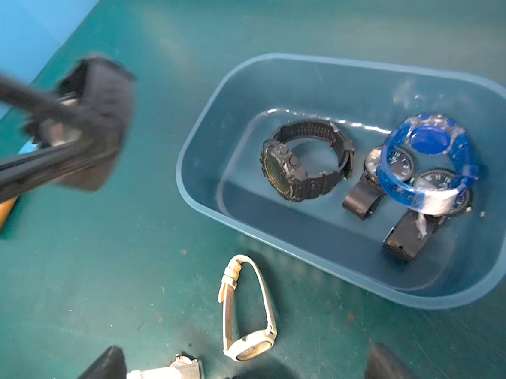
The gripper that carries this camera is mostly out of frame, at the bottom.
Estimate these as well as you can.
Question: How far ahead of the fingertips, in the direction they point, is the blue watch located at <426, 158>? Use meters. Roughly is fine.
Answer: Estimated 0.19 meters.

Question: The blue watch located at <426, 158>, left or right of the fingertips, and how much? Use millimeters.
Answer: About 170 millimeters right.

